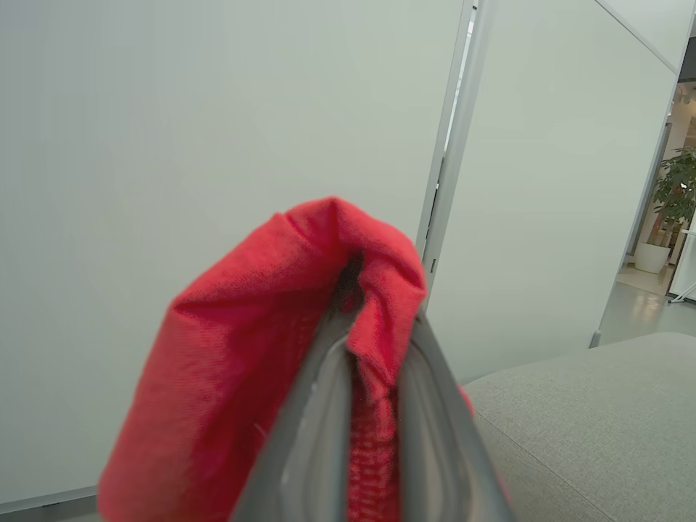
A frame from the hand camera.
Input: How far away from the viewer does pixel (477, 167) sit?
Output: Pixel (477, 167) sits about 0.845m away.
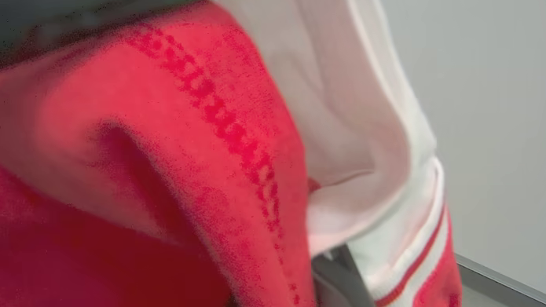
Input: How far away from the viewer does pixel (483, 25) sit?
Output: Pixel (483, 25) sits about 0.570m away.
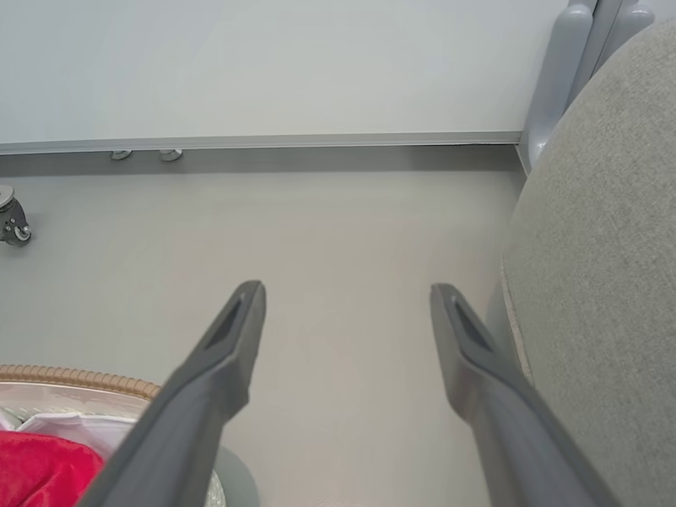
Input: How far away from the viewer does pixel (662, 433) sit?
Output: Pixel (662, 433) sits about 0.162m away.
